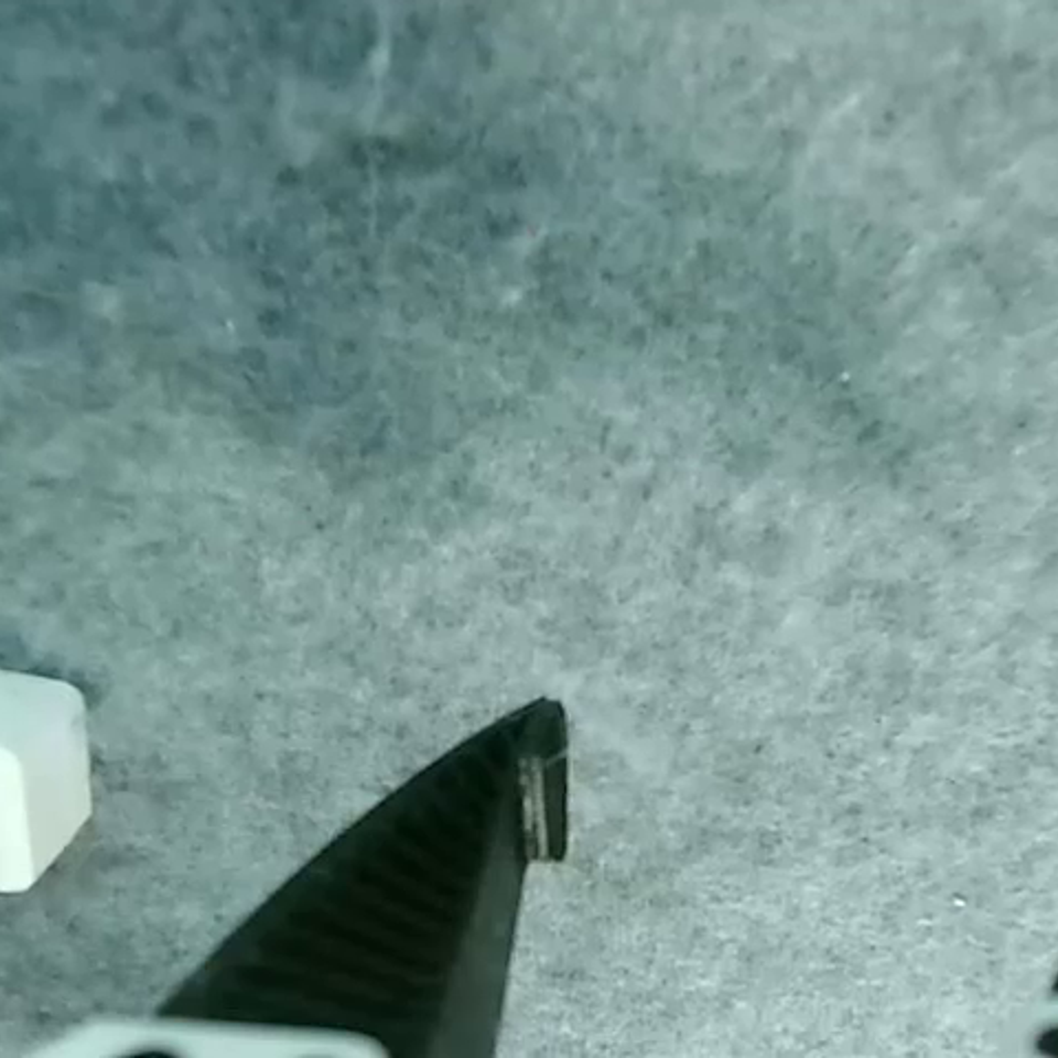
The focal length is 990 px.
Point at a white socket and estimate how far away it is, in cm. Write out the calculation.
Location: (1, 772)
Endpoints: (7, 671), (7, 893)
Apparent size = 893 − 671 = 222 px
True size ≈ 3.4 cm
Depth = focal length × true size / apparent size = 990 × 3.4 / 222 = 15.2 cm
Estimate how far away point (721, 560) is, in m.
0.150
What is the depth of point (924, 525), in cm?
14.7
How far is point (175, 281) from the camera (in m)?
0.132
